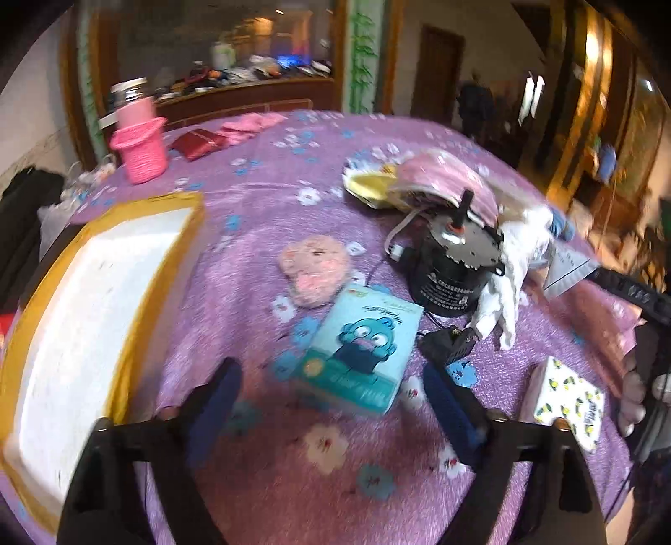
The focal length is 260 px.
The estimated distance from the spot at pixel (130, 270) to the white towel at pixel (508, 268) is 33 cm.
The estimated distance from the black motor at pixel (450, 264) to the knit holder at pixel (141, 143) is 44 cm.
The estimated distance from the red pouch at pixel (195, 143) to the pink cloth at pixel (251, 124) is 12 cm.
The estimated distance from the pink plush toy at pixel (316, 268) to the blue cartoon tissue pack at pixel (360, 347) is 6 cm.
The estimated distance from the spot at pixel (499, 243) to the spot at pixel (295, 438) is 19 cm.
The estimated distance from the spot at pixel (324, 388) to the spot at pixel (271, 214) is 18 cm.
